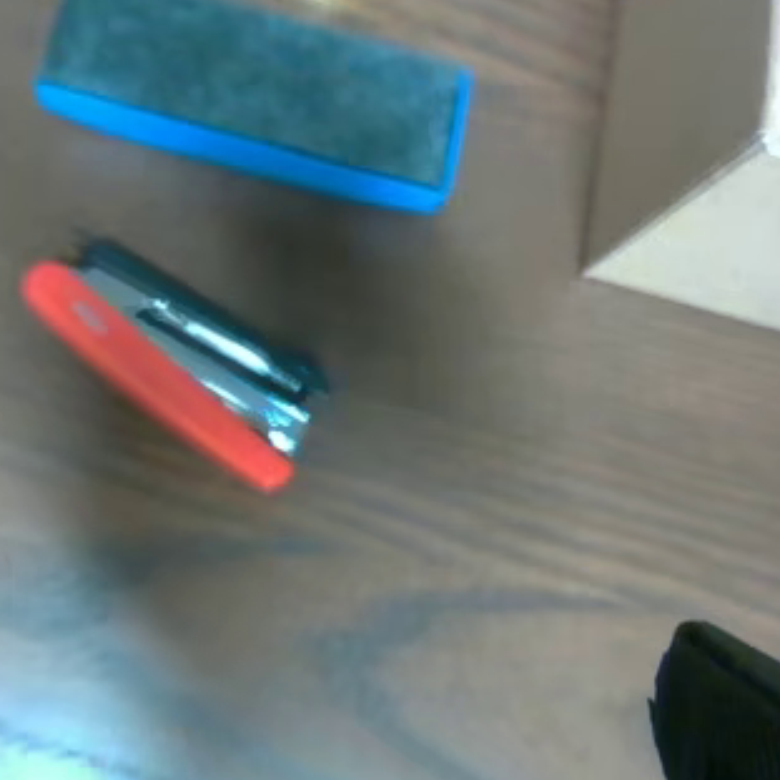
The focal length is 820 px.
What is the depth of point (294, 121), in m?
0.276
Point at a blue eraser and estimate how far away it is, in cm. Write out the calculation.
Location: (237, 86)
Edges: (53, 33), (461, 148)
Size in pixels = √((461 - 53)² + (148 - 33)²) = 424 px
Actual size ≈ 14.4 cm
Depth = focal length · actual size / size in pixels = 820 · 14.4 / 424 = 27.8 cm
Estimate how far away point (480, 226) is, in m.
0.303
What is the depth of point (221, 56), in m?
0.277
